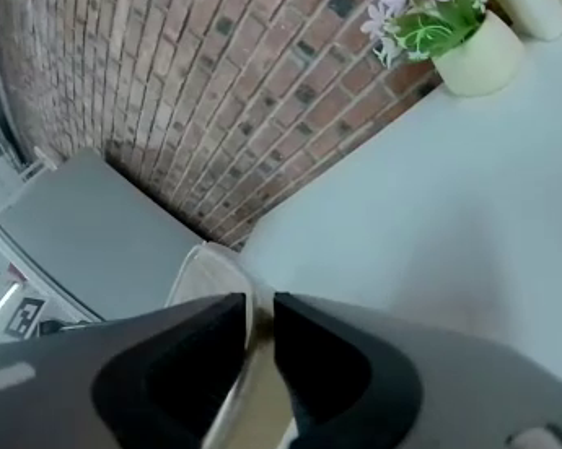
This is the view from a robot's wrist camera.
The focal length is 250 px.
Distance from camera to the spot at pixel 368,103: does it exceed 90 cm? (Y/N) N
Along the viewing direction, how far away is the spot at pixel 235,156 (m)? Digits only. 0.665
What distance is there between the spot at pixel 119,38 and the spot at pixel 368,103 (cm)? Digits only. 65.9
